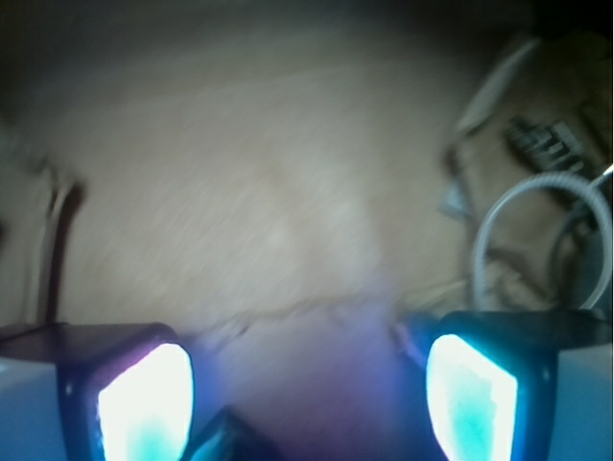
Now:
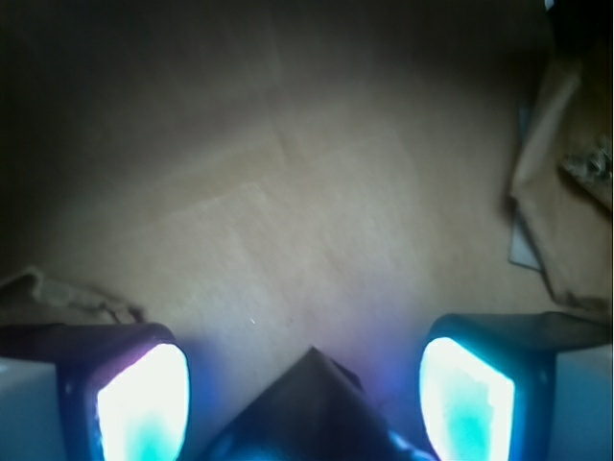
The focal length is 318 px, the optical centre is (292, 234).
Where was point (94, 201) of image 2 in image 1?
[57, 80]
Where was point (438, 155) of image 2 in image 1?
[397, 99]
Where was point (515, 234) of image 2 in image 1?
[452, 187]
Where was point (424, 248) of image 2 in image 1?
[363, 180]
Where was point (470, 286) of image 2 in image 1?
[399, 223]
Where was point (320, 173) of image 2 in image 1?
[280, 93]
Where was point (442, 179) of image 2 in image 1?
[395, 122]
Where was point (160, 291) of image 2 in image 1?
[103, 174]
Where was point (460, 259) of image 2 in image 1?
[395, 197]
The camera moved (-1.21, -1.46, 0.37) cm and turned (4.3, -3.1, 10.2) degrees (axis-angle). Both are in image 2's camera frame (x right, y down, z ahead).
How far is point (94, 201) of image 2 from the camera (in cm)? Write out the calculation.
In image 1: (57, 80)
Lens distortion: too large to triangulate
Depth: about 8.0 cm
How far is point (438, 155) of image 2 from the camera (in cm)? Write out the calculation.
In image 1: (397, 99)
Lens distortion: small
With the camera's turn undone = (397, 99) rotated by (-4.3, 3.1, -10.2) degrees = (389, 107)
Disparity in x = 389 - 438 = -49 px
Pixels from centre = 389 - 292 = 97 px
Depth = (focal length * move right - pixels from centre * move ahead) / disparity = (318 * (-1.21) - 97 * 0.37) / (-49) = (-384.78 - 35.89) / (-49) = -420.67 / (-49) = 8.6 cm
